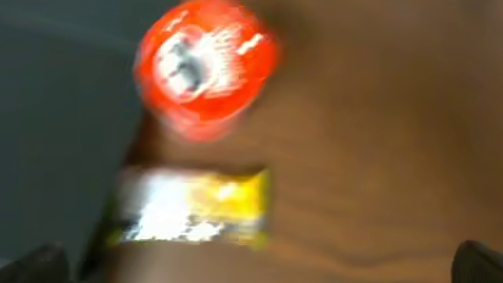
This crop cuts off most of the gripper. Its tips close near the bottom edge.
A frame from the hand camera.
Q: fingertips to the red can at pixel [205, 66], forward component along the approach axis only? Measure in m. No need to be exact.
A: 0.15 m along the approach axis.
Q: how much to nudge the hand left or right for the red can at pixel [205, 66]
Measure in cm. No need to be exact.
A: 3 cm to the left to line up with the red can at pixel [205, 66].
